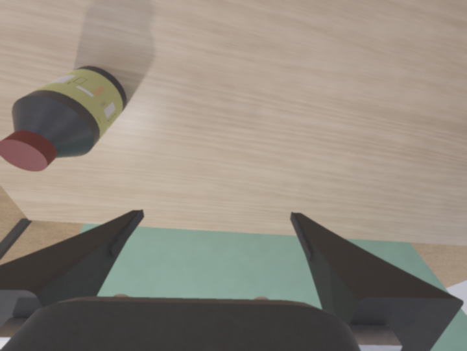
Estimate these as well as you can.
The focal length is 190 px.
- Tool tip moves 3 centimetres along its heading. Still short of the bottle afterwards?
(A) Yes
(B) No
- A
- how much do we shift the wrist sideways to center the fingers on the bottle
(A) right 13.2 centimetres
(B) left 13.2 centimetres
- B
- Does the TCP fall short of point <79, 39> after 7 centimetres along its heading?
(A) Yes
(B) No
- A
- Compute the displacement from the fingertips to point <159, 126> in the end-effector frame.
(A) left 9.9 centimetres, down 2.2 centimetres and forward 18.6 centimetres
(B) left 9.9 centimetres, up 2.2 centimetres and forward 18.6 centimetres
(C) right 9.9 centimetres, up 2.2 centimetres and forward 18.6 centimetres
(D) right 9.9 centimetres, down 2.2 centimetres and forward 18.6 centimetres
- B
- Distance and direction, both horizontal and vertical, from the gripper's aim to point <79, 39>?
(A) left 15.6 centimetres and down 11.8 centimetres
(B) right 15.6 centimetres and down 11.8 centimetres
(C) right 15.6 centimetres and up 11.8 centimetres
(D) left 15.6 centimetres and up 11.8 centimetres
- D
